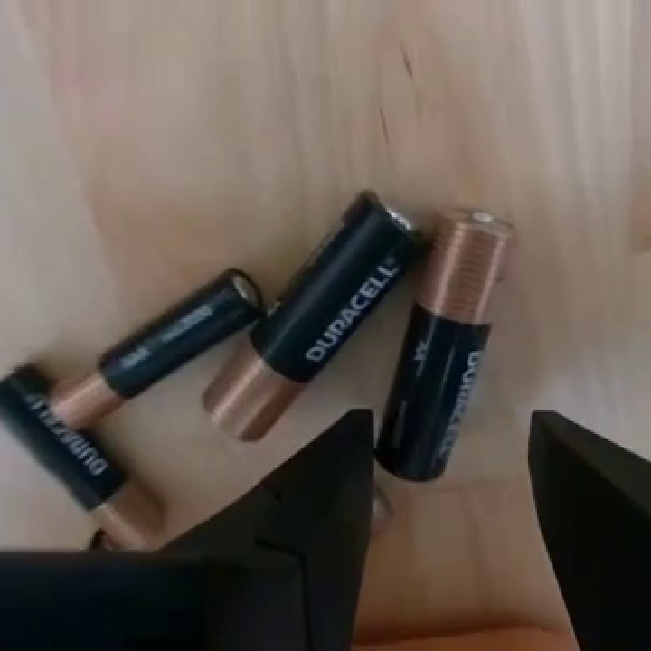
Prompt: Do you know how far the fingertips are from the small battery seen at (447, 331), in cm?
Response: 2.4 cm from the fingertips.

